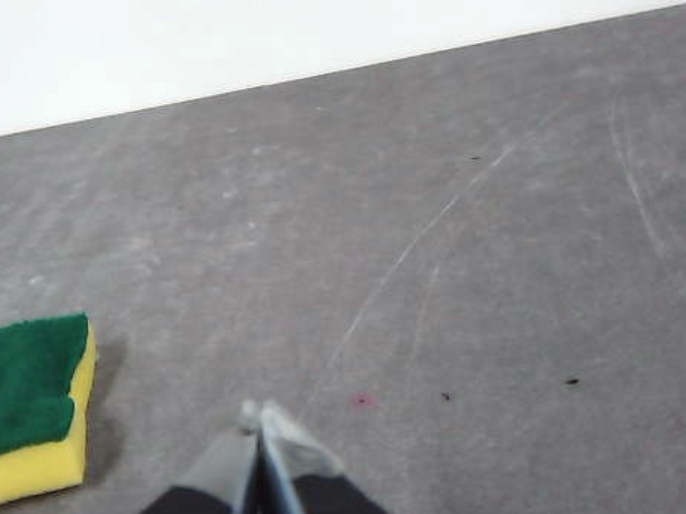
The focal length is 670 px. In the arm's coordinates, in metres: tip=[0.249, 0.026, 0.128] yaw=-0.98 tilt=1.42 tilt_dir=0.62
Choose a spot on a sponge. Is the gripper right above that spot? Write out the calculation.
Sponge: pixel (18, 410)
Going straight down, the gripper lands: below the picture
Gap right in the picture ~ -0.122 m
Gap up in the picture ~ 0.130 m
Picture right, in the arm's axes = (cos(yaw), sin(yaw)) = (cos(-0.98), sin(-0.98)) = (0.557, -0.830)
Picture up, in the arm's axes = (-sin(yaw), cos(yaw)) = (0.830, 0.557)
Move = gap right * picture right + gap up * picture up = -0.122 * (0.557, -0.830) + 0.130 * (0.830, 0.557) = (0.040, 0.174) m
New position = tip + move = (0.249, 0.026) + (0.040, 0.174) = (0.289, 0.200) m
Length of the move = sqrt(0.040**2 + 0.174**2) = 0.179 m
Lined up (within 0.02 m)? 0.179 >= 0.02, so no
